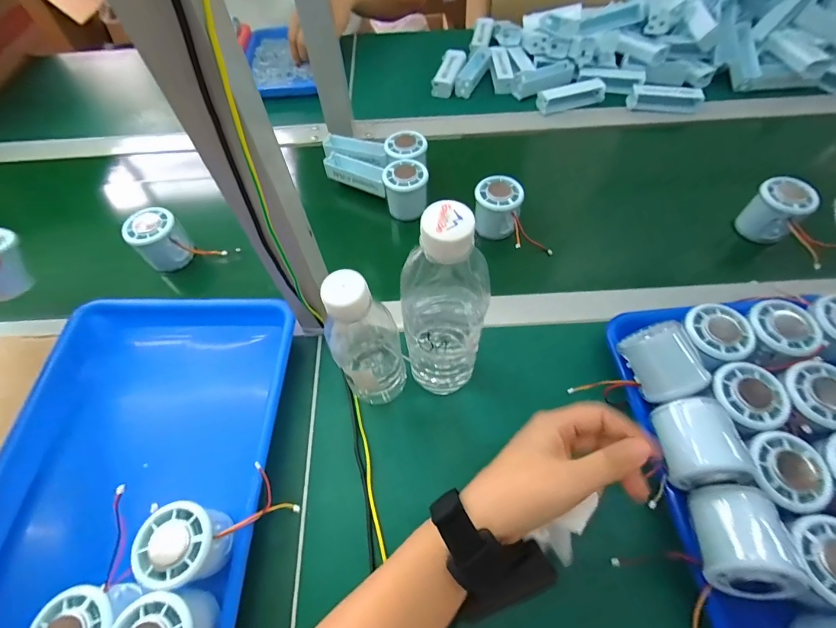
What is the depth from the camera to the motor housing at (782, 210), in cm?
48.0
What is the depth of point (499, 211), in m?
0.47
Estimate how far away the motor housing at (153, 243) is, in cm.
49.5
